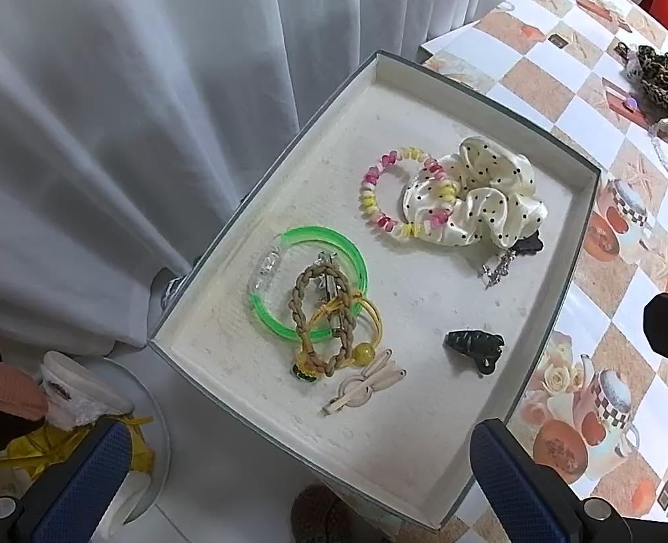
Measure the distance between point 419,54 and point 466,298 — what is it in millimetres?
759

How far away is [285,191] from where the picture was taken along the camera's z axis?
30.2cm

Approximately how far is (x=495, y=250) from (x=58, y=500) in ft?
0.95

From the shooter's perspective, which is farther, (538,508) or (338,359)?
(338,359)

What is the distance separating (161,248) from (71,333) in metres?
0.23

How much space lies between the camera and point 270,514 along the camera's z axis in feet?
2.39

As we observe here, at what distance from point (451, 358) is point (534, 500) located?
19.3cm

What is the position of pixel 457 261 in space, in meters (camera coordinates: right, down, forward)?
(0.087, -0.008, 0.281)

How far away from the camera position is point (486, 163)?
26.1 cm

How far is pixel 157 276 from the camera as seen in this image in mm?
820

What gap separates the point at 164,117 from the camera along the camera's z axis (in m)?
0.43

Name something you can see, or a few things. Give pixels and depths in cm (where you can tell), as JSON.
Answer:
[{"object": "yellow hair tie", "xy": [362, 341]}, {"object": "braided band", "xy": [316, 314]}, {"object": "spotted scrunchie", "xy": [482, 202], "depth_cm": 25.6}]

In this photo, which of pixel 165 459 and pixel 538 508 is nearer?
pixel 538 508

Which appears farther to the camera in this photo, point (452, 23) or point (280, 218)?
point (452, 23)

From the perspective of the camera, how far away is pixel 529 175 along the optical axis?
0.813 ft

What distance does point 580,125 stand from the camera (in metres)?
0.33

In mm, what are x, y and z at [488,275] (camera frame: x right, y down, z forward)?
(109, 2, 277)

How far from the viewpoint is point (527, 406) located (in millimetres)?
252
